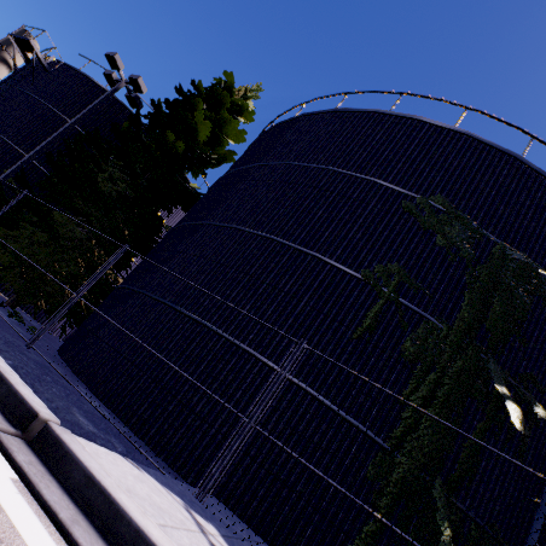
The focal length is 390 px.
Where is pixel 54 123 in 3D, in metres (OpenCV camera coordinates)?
(-12.16, -8.31, 20.34)

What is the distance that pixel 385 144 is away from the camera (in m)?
12.3

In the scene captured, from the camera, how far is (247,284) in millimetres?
10122

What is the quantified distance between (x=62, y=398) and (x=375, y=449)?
615cm

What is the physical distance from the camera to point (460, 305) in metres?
9.89

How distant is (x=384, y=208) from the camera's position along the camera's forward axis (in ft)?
36.0

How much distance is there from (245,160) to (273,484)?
37.9 ft

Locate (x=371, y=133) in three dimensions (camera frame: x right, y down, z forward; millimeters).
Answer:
(3093, -4488, 12751)

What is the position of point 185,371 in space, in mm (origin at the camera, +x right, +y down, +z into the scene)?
(-2093, 2314, 8961)

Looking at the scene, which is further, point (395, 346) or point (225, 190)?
point (225, 190)

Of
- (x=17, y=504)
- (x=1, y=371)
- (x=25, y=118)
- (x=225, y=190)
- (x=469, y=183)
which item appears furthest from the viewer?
(x=25, y=118)

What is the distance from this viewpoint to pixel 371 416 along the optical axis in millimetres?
8457

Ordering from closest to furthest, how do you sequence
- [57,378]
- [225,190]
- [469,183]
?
[57,378] < [469,183] < [225,190]

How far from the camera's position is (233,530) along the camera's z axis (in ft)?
18.5

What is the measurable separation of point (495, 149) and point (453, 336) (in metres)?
6.27

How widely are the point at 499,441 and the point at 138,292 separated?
9967mm

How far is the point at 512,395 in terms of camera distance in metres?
9.56

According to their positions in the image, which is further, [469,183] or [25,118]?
[25,118]

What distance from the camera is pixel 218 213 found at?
1278 centimetres

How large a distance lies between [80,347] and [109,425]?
202 inches

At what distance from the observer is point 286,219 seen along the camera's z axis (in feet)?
36.8

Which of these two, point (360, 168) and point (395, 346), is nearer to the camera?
point (395, 346)

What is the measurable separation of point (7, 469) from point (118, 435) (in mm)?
4330
